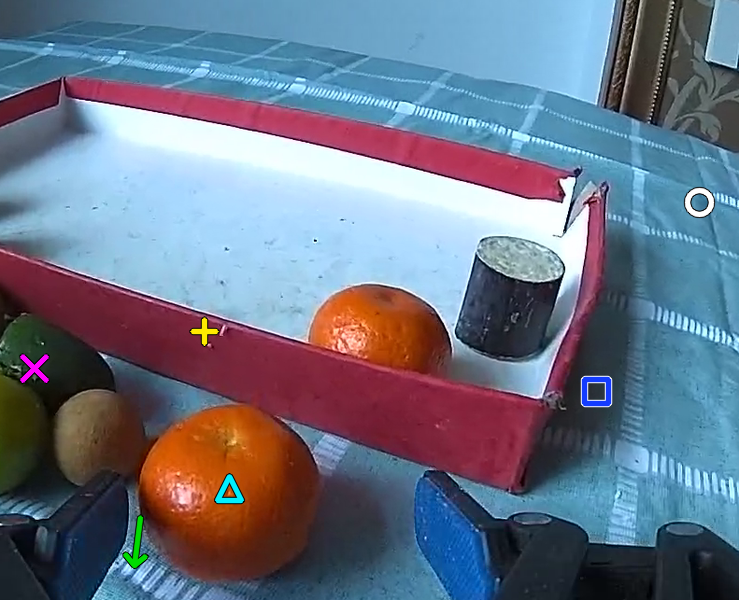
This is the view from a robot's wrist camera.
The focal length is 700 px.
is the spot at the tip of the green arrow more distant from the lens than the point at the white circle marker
no
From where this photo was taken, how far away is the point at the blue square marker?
The point at the blue square marker sits 245 millimetres from the camera.
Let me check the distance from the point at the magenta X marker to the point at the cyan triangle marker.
The distance from the point at the magenta X marker to the point at the cyan triangle marker is 75 millimetres.
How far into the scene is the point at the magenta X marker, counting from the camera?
The camera depth at the point at the magenta X marker is 180 millimetres.
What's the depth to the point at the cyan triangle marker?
Measured from the camera, the point at the cyan triangle marker is 147 millimetres away.
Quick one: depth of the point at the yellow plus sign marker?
From the look of it, the point at the yellow plus sign marker is 197 millimetres from the camera.
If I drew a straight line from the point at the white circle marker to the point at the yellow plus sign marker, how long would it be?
The distance from the point at the white circle marker to the point at the yellow plus sign marker is 371 millimetres.
